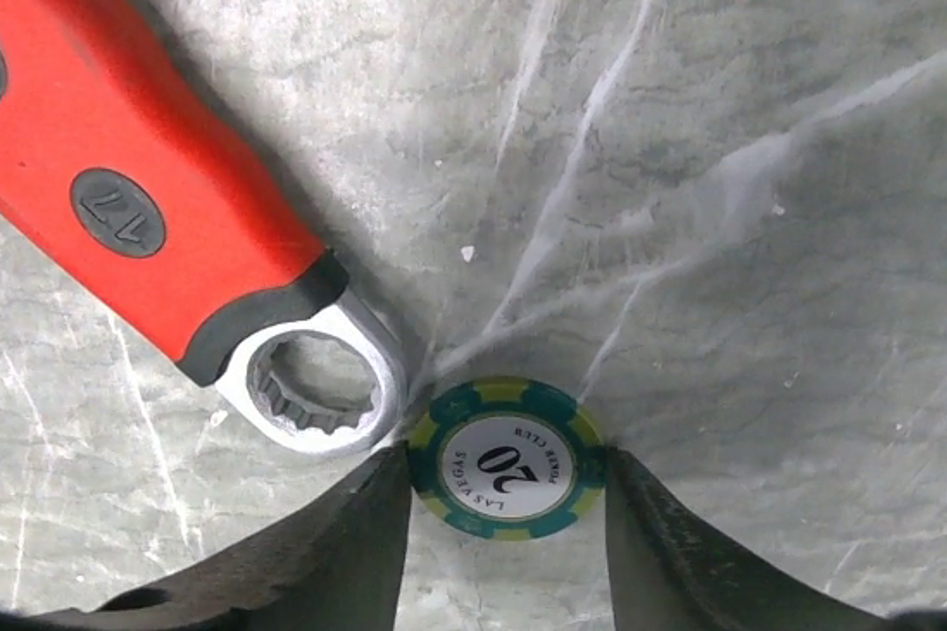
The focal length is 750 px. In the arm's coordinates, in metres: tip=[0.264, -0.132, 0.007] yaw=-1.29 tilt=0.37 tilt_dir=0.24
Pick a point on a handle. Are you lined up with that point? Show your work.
Handle: at (4, 49)
Spot straight below the gripper: (507, 463)
Offset right in the picture ~ -0.065 m
Offset up in the picture ~ 0.078 m
Picture right, in the arm's axes = (cos(yaw), sin(yaw)) = (cos(-1.29), sin(-1.29)) = (0.277, -0.961)
Picture up, in the arm's axes = (-sin(yaw), cos(yaw)) = (0.961, 0.277)
Move = offset right * picture right + offset up * picture up = -0.065 * (0.277, -0.961) + 0.078 * (0.961, 0.277) = (0.057, 0.084) m
Target = tip + move = (0.264, -0.132) + (0.057, 0.084) = (0.321, -0.048) m
Distance to move = sqrt(0.057**2 + 0.084**2) = 0.102 m
Lined up (within 0.02 m)? 0.102 >= 0.02, so no
